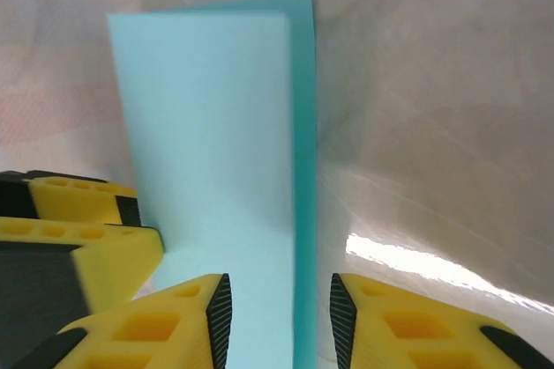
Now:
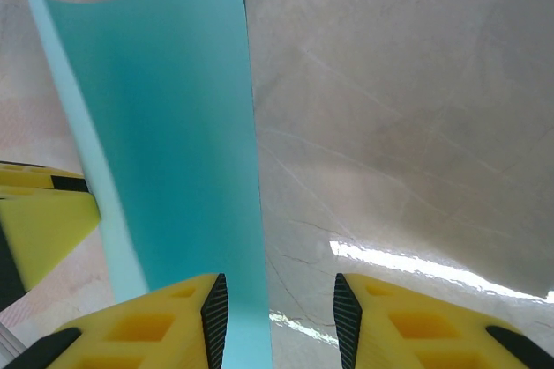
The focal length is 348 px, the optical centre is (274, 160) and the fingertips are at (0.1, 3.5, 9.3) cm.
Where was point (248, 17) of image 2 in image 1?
[317, 44]
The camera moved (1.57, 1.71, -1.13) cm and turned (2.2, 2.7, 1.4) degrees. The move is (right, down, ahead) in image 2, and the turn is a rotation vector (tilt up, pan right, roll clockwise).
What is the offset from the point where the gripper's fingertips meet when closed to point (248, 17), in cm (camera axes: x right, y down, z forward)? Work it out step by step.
Match in image 1: (317, 44)
Lens distortion: small
With the camera's turn undone = (317, 44) rotated by (-2.2, -2.7, -1.4) degrees = (297, 58)
Parallax in x = 297 - 248 = 49 px
Pixels from centre = 297 - 274 = 23 px
Depth = (focal length · move right - pixels from centre · move ahead) / parallax = (348 · 1.57 - 23 · (-1.13)) / 49 = (546.36 - (-25.99)) / 49 = 572.35 / 49 = 11.7 cm
Right of the camera = (x - centre x) · depth / focal length = (248 - 274) · 11.7 / 348 = -0.9 cm
Down from the camera = (y - centre y) · depth / focal length = (17 - 160) · 11.7 / 348 = -4.8 cm
Offset = (right, down, depth) - fingertips = (-0.9, -4.8, 11.7) - (0.1, 3.5, 9.3) = (-1.0, -8.3, 2.4) cm
Is that point where the fingertips would close? no
